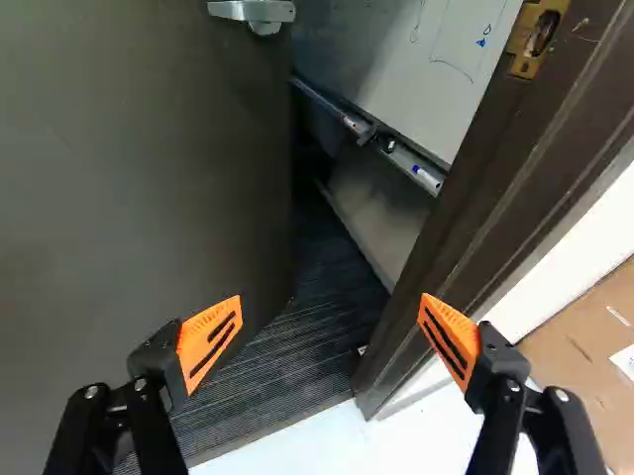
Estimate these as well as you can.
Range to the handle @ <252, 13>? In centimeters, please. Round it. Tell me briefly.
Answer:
The handle @ <252, 13> appears at a camera distance of 37 centimetres.
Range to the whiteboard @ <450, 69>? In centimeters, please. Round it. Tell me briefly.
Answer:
The whiteboard @ <450, 69> appears at a camera distance of 62 centimetres.
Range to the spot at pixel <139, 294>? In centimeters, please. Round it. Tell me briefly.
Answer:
The spot at pixel <139, 294> appears at a camera distance of 52 centimetres.
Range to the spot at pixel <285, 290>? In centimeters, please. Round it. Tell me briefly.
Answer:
The spot at pixel <285, 290> appears at a camera distance of 108 centimetres.
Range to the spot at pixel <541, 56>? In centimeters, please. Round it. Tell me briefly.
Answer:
The spot at pixel <541, 56> appears at a camera distance of 20 centimetres.
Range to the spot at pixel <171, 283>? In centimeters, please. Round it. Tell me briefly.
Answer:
The spot at pixel <171, 283> appears at a camera distance of 57 centimetres.
